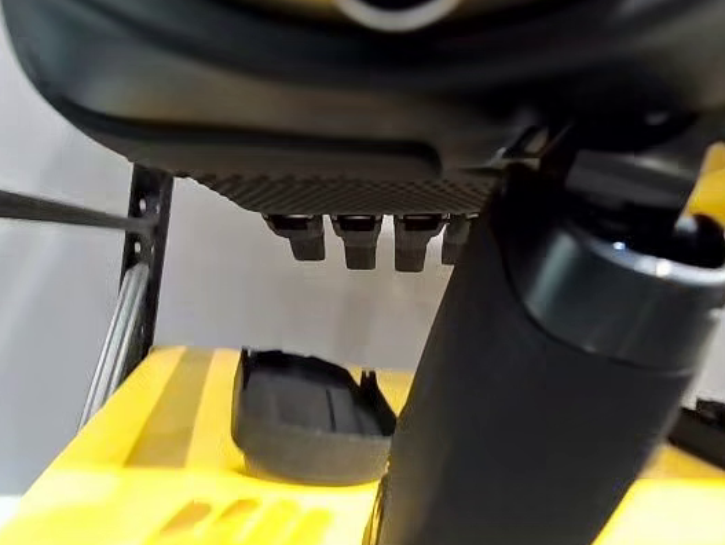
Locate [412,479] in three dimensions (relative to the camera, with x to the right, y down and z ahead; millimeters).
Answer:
(10, 43, 84)

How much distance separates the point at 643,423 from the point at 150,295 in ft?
2.340

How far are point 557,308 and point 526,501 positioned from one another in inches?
1.38

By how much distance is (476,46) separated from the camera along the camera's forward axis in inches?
1.92

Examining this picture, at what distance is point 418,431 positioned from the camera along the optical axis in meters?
0.083

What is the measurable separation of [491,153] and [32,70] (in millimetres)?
61

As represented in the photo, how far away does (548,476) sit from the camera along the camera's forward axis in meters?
0.065

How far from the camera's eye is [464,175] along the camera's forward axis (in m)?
0.075

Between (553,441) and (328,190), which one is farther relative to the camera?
(328,190)

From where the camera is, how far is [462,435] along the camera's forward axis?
0.239 feet

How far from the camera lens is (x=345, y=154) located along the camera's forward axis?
0.065 meters

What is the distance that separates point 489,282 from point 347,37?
0.041 metres

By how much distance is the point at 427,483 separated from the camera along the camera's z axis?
0.080m

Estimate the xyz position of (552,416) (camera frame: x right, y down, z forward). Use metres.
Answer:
(0.030, 0.023, 0.063)

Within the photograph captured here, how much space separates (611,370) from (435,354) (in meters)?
0.031

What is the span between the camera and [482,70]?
0.164 ft

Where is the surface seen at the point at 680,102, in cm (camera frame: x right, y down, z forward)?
(4.0, -2.2, 5.2)

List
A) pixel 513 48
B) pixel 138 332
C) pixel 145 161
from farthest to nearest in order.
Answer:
pixel 138 332, pixel 145 161, pixel 513 48

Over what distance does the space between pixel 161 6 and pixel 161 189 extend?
0.688 meters

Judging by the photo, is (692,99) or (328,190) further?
(328,190)

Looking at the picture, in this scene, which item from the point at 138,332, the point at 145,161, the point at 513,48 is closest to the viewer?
the point at 513,48

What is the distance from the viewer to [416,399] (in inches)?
3.32
